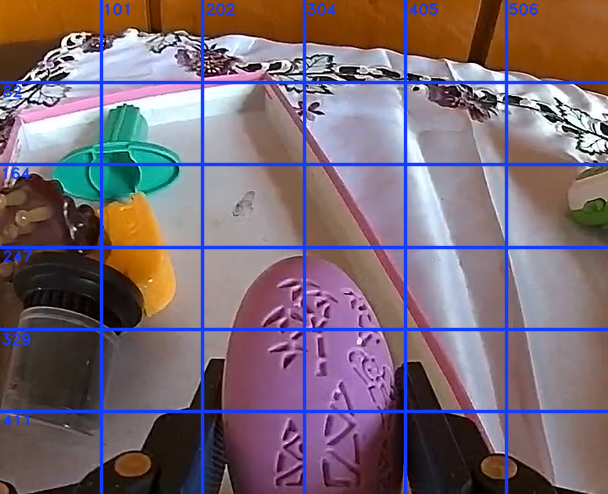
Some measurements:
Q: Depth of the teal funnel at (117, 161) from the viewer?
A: around 26.2 cm
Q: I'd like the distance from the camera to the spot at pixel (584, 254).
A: around 28.8 cm
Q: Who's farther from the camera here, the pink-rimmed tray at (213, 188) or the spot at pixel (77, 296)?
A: the pink-rimmed tray at (213, 188)
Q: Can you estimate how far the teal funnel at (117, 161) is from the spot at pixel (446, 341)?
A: around 20.4 cm
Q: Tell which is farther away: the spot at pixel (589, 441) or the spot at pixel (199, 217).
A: the spot at pixel (199, 217)
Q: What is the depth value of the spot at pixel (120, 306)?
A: around 18.0 cm
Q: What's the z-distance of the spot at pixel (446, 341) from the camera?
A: around 22.6 cm
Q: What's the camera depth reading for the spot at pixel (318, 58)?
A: around 43.6 cm
